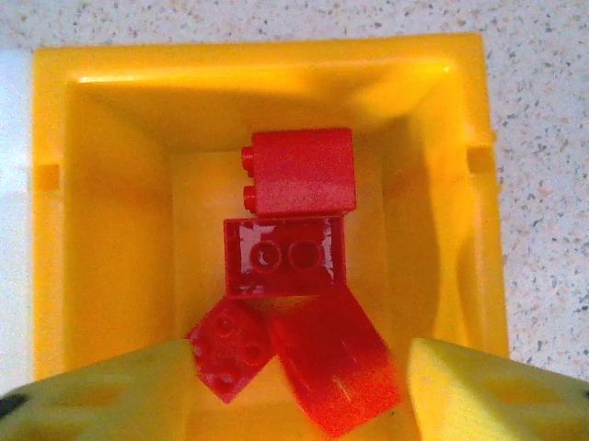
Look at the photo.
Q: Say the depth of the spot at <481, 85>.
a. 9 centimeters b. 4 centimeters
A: a. 9 centimeters
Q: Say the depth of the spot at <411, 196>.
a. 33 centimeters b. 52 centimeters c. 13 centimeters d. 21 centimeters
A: c. 13 centimeters
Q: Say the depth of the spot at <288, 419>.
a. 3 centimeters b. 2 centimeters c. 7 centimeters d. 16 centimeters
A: d. 16 centimeters
